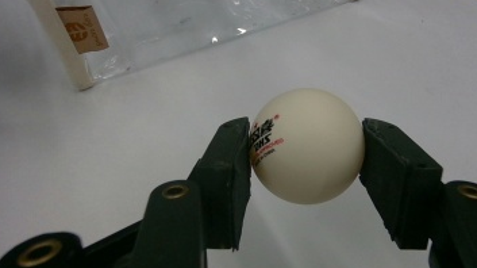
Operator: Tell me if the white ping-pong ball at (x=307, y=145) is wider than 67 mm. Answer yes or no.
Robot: no
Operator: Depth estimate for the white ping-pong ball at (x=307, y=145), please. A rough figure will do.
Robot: ~7 cm
